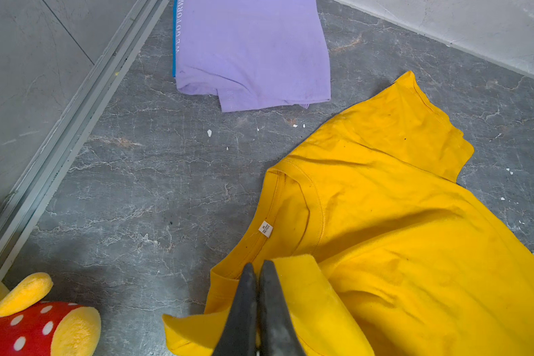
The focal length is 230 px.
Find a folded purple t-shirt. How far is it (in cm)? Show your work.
Location: (251, 32)
Opposite edges: (173, 33), (323, 33)
Span in the image = 323 − 173 = 150 px
True span ≈ 22.1 cm
Distance = focal length × true span / span in the image = 230 × 22.1 / 150 = 33.9 cm
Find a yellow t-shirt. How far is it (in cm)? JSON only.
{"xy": [410, 237], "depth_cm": 30.0}
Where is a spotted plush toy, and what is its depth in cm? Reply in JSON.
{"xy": [22, 320], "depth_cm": 20.3}
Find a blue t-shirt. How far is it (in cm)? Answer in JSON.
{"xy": [179, 26], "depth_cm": 32.0}
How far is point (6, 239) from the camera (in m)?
0.27
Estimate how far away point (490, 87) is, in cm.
42.4
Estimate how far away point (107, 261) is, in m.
0.27
